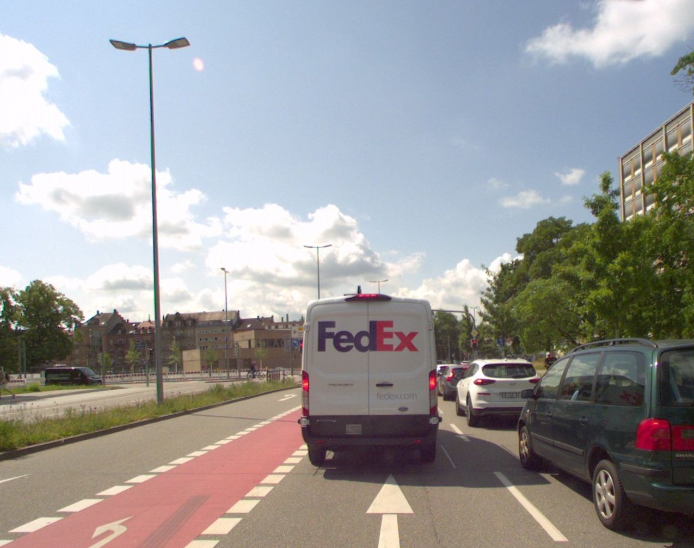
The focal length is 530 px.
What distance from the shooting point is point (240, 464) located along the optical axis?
317 inches

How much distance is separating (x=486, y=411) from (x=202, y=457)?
6.47 meters

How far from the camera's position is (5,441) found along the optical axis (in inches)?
365

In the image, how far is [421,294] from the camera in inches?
292

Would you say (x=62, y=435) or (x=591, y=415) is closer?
(x=591, y=415)

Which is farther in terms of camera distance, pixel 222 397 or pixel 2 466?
pixel 222 397

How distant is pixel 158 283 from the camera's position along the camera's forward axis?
18.3 metres

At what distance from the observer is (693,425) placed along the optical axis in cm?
408

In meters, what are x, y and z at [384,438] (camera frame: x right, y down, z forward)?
(0.52, 2.24, 6.95)

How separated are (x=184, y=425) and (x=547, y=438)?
1031 cm

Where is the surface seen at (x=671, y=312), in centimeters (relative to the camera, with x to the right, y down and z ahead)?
(1537, 179, 2402)

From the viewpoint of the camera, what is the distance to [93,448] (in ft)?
32.9

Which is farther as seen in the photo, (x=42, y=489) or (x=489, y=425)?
(x=489, y=425)

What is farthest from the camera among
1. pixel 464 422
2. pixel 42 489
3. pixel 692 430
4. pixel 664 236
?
pixel 664 236

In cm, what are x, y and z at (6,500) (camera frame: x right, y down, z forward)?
(-397, 263, 608)

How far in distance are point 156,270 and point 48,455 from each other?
31.6ft

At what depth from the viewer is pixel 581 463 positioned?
5.09 metres

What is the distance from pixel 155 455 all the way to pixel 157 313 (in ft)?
31.6

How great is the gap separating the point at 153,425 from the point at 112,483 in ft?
23.7

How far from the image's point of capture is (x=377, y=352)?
24.1 feet

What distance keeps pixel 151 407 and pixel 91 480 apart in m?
9.86

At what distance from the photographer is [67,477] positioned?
7370 millimetres

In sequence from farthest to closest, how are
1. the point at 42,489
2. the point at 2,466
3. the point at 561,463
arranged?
the point at 2,466 → the point at 42,489 → the point at 561,463
